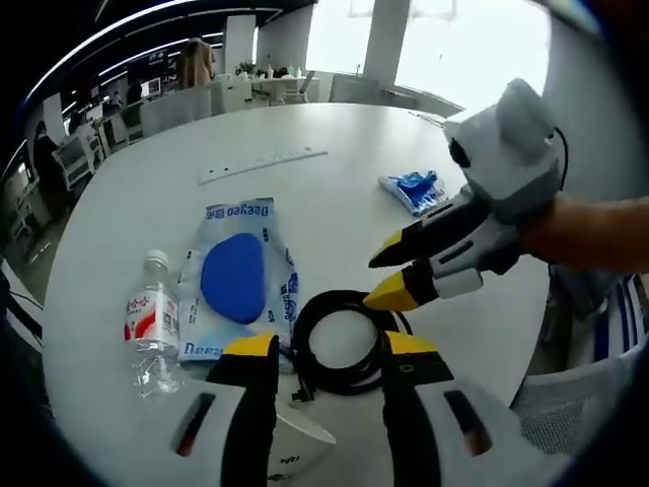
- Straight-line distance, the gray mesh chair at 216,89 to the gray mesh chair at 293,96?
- approximately 203.8 centimetres
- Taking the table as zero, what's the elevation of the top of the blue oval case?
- approximately 1.6 centimetres
